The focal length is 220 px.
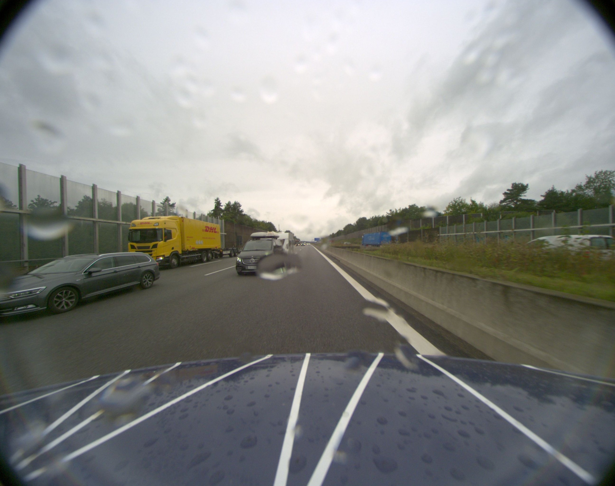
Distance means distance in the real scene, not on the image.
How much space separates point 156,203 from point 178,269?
34.2 feet

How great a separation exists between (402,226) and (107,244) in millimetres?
80879

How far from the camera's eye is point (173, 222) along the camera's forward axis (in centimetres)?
1612

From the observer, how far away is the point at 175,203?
6398cm

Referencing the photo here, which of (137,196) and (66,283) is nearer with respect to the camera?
(66,283)

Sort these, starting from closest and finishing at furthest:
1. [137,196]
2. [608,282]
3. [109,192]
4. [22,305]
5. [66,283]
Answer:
[608,282] → [22,305] → [66,283] → [109,192] → [137,196]

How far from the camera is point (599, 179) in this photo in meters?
52.5

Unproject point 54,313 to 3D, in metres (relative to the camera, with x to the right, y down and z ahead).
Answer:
(-6.22, 1.67, 5.28)

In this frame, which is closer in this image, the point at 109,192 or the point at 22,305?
the point at 22,305

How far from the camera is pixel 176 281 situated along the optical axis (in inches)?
416

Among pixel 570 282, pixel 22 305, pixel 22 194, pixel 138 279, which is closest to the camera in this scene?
pixel 570 282

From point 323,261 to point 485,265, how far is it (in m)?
13.2

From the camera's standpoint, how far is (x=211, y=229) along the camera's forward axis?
22.3 meters

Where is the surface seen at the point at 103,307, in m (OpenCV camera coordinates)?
(-6.01, 1.81, 6.33)

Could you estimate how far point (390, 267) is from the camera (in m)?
6.33

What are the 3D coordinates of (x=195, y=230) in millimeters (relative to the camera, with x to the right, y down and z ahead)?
(-9978, -1354, 19078)

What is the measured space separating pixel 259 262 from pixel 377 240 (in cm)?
4370

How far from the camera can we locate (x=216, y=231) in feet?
76.3

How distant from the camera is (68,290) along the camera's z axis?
5.58m

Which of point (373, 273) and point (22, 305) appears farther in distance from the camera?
point (373, 273)

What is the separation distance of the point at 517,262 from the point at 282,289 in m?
6.51

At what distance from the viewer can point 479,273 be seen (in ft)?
17.8

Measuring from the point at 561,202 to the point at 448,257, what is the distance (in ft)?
259
